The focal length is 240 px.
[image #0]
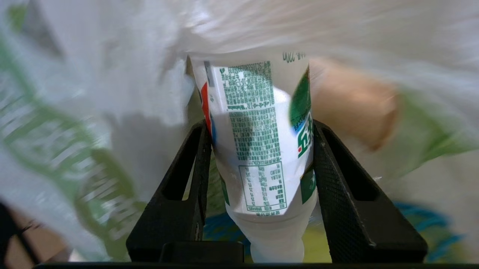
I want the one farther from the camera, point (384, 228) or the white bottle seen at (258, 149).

the white bottle seen at (258, 149)

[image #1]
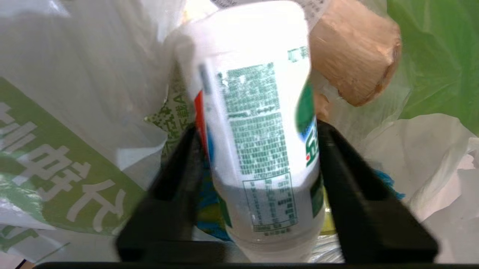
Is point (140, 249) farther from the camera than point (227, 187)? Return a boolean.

false

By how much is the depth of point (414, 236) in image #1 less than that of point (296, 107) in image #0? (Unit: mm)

33 mm

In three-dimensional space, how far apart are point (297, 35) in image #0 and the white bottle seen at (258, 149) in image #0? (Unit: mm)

82 mm

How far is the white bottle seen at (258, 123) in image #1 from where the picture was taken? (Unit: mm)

76 mm

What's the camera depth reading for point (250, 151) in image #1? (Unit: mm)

79 mm

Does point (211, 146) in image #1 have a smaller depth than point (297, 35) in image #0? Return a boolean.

true

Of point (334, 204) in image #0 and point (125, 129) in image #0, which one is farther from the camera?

point (125, 129) in image #0

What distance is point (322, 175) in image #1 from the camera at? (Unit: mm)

98 mm

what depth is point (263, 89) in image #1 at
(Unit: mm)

74 mm

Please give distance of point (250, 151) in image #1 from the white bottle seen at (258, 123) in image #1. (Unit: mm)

9 mm

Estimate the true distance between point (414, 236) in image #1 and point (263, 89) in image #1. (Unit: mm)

56 mm

